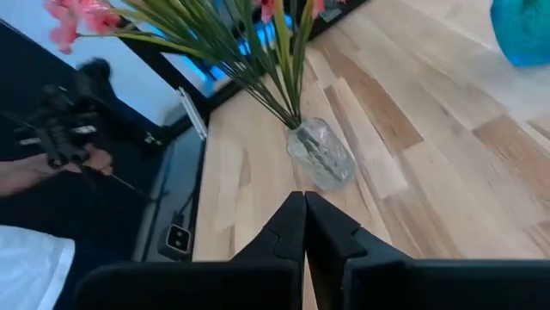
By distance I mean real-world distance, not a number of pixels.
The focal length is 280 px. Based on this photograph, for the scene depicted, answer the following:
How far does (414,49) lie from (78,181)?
94.84 inches

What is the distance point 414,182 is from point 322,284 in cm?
28.4

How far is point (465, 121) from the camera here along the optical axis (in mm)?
329

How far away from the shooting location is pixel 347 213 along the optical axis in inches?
13.76

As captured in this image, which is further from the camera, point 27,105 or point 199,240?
point 27,105

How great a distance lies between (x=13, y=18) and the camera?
2.262m

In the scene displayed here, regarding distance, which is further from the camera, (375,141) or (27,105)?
(27,105)

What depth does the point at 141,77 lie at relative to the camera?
3428 millimetres

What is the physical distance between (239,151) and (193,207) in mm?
145

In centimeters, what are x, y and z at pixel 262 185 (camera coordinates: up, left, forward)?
(-5.2, 3.0, 47.8)

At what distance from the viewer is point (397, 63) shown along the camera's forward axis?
0.463 m

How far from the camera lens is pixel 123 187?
238.4 cm

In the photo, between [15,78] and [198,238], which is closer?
[198,238]

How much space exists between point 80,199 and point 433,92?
2.393 m

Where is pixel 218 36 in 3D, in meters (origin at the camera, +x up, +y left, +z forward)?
(0.107, 0.056, 0.252)

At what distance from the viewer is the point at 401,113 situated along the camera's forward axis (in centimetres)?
39.4

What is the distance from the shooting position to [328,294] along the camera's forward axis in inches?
2.85

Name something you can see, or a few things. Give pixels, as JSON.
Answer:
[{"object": "clear vase", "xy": [322, 153]}]
